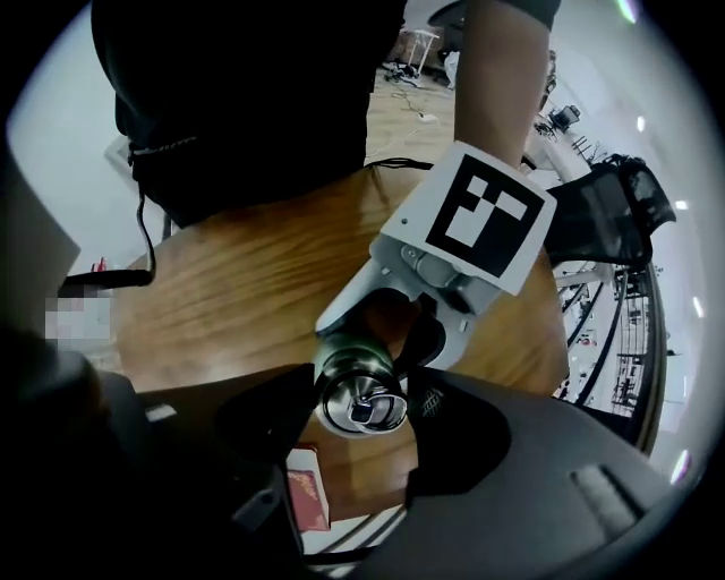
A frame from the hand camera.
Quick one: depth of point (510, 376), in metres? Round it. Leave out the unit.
0.23

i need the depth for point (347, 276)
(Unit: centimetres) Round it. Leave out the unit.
22

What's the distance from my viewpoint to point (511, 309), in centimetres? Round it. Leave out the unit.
25

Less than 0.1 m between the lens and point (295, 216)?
No

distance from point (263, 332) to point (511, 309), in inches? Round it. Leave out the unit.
16

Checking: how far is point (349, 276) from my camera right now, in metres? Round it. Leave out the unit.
0.22

